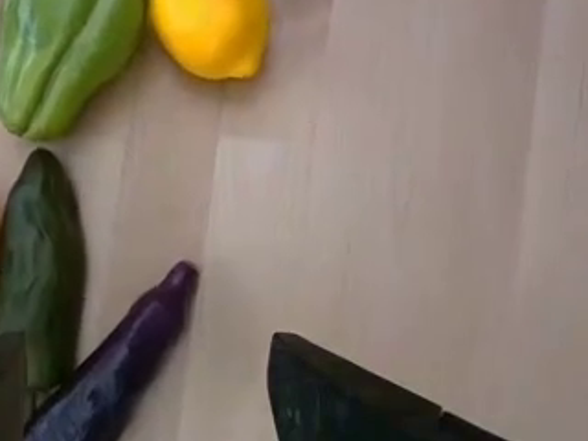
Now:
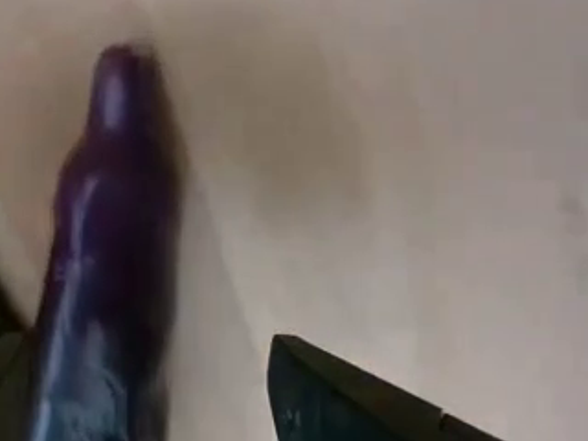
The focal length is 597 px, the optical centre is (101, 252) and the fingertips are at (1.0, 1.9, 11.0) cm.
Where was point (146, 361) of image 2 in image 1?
[132, 391]
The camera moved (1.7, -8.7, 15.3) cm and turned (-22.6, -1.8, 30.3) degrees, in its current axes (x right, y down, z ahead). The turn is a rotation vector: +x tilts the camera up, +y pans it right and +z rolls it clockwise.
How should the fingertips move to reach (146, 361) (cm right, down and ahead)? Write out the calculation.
Same point in image 1: (132, 391)
Lens distortion: small
Corrected for the turn = (132, 391) rotated by (22.6, 1.8, -30.3) degrees = (154, 123)
Parallax in y = 123 - 361 = -238 px
Pixels from centre = 123 - 252 = -129 px
Depth = (focal length · move down - pixels from centre · move ahead) / parallax = (597 · (-8.7) - (-129) · 15.3) / (-238) = (-5193.9 - (-1973.7)) / (-238) = -3220.2 / (-238) = 13.5 cm
Right of the camera = (x - centre x) · depth / focal length = (146 - 101) · 13.5 / 597 = 1.0 cm
Down from the camera = (y - centre y) · depth / focal length = (361 - 252) · 13.5 / 597 = 2.5 cm
From the fingertips = (right, down, depth) - fingertips = (1.0, 2.5, 13.5) - (1.0, 1.9, 11.0) = (0.0, 0.6, 2.5) cm
Between the fingers? no
